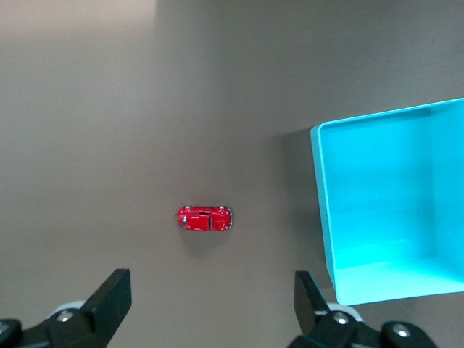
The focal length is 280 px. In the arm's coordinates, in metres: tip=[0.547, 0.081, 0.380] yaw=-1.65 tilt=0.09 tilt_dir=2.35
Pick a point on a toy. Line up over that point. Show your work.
Toy: at (204, 217)
Spot straight below the gripper: (238, 169)
Error right in the picture ≈ -0.061 m
Error up in the picture ≈ -0.082 m
Picture right, in the arm's axes = (cos(yaw), sin(yaw)) = (cos(-1.65), sin(-1.65)) = (-0.079, -0.997)
Picture up, in the arm's axes = (-sin(yaw), cos(yaw)) = (0.997, -0.079)
Move = error right × picture right + error up × picture up = -0.061 × (-0.079, -0.997) + (-0.082) × (0.997, -0.079) = (-0.077, 0.067) m
Target = tip + move = (0.547, 0.081) + (-0.077, 0.067) = (0.470, 0.148) m
Length of the move = √((-0.077)² + 0.067²) = 0.102 m
Lined up to begin with (within 0.02 m)? 0.102 ≥ 0.02, so no
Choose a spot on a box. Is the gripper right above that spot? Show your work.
Box: at (317, 174)
Spot straight below the gripper: (238, 169)
Error right in the picture ≈ 0.145 m
Error up in the picture ≈ -0.005 m
Picture right, in the arm's axes = (cos(yaw), sin(yaw)) = (cos(-1.65), sin(-1.65)) = (-0.079, -0.997)
Picture up, in the arm's axes = (-sin(yaw), cos(yaw)) = (0.997, -0.079)
Move = error right × picture right + error up × picture up = 0.145 × (-0.079, -0.997) + (-0.005) × (0.997, -0.079) = (-0.016, -0.144) m
Target = tip + move = (0.547, 0.081) + (-0.016, -0.144) = (0.531, -0.063) m
Length of the move = √((-0.016)² + (-0.144)²) = 0.145 m
Lined up (within 0.02 m)? 0.145 ≥ 0.02, so no
